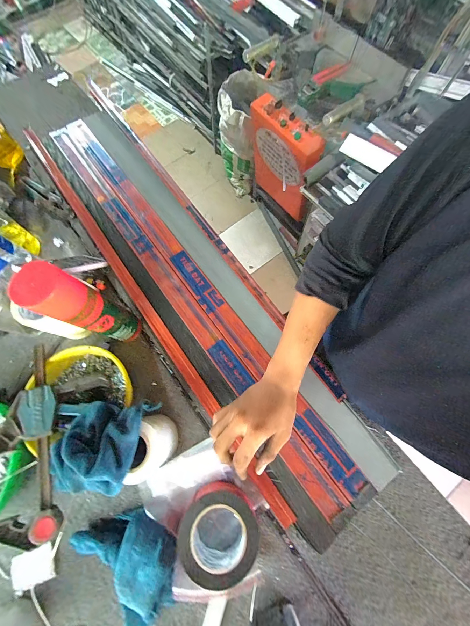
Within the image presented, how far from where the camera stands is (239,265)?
0.562 metres

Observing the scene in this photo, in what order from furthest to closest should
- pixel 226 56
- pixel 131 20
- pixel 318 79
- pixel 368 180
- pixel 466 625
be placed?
pixel 131 20 → pixel 226 56 → pixel 318 79 → pixel 368 180 → pixel 466 625

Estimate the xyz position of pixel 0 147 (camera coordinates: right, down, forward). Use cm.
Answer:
(-63.1, -44.4, 65.7)

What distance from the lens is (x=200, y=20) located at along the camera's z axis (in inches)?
55.76

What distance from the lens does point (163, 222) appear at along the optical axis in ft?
1.949

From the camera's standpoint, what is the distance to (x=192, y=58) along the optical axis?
1.553 meters

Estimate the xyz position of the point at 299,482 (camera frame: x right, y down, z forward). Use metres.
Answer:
(0.110, 0.287, 0.414)

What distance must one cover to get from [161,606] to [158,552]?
0.189 feet

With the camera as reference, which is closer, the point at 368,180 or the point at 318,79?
the point at 368,180

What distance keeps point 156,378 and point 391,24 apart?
167.0cm

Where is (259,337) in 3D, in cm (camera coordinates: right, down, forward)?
(5.1, 5.1, 50.3)

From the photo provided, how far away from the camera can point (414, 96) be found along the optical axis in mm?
1016

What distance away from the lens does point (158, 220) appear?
23.45 inches

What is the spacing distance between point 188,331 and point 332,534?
423 millimetres

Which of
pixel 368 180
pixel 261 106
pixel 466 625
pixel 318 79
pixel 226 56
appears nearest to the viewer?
pixel 466 625

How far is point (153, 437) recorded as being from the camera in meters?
0.385

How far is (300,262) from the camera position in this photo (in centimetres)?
166.7

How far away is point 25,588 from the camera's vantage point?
0.400 meters

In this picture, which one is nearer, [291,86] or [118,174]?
[118,174]

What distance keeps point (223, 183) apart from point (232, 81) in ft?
2.039

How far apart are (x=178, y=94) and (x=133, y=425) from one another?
2558 mm

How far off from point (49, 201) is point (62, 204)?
0.121ft
